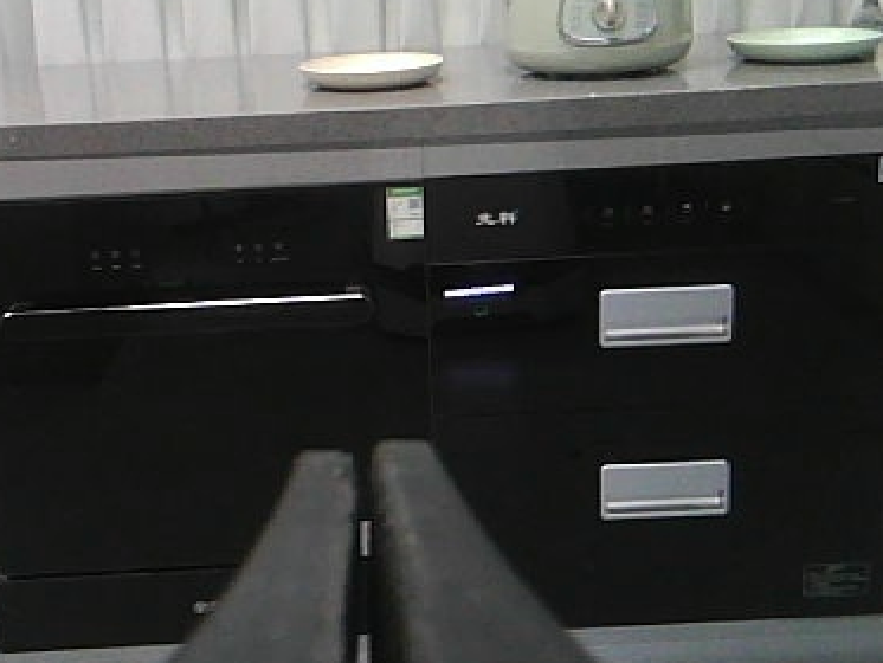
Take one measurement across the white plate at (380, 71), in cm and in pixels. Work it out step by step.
Physical size ≈ 17.3 cm
Endpoints: (301, 71), (436, 71)
Size in the image = 436 - 301 = 135 px
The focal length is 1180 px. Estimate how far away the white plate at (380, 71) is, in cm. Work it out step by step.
Distance from the camera = focal length × physical size / size in the image = 1180 × 17.3 / 135 = 151.2 cm
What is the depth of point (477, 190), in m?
1.391
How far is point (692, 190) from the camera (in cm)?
141.6
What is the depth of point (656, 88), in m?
1.459
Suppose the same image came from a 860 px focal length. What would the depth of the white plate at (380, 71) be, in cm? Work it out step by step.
Distance from the camera = focal length × physical size / size in the image = 860 × 17.3 / 135 = 110.2 cm
